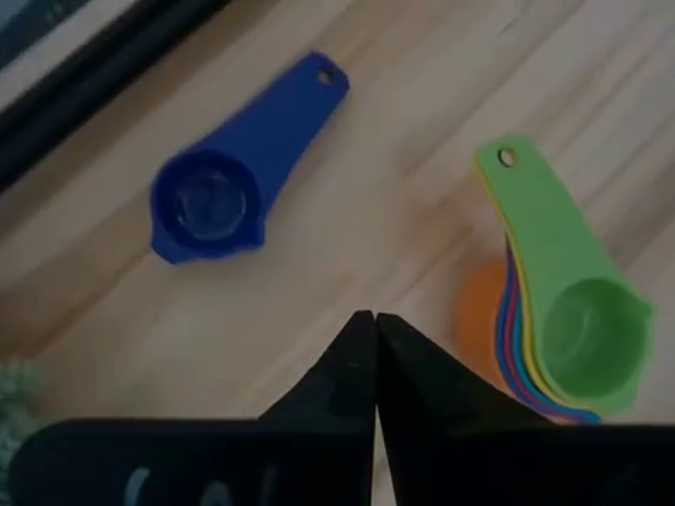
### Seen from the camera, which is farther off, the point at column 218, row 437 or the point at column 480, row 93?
The point at column 480, row 93.

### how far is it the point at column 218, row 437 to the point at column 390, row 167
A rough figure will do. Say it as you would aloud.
Twenty-three centimetres.

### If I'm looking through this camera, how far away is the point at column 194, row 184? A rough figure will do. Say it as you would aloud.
Twenty-two centimetres.

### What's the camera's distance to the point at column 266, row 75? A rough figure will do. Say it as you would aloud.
Twenty-four centimetres.

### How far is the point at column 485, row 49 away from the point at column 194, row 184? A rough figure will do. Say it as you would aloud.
Eighteen centimetres.

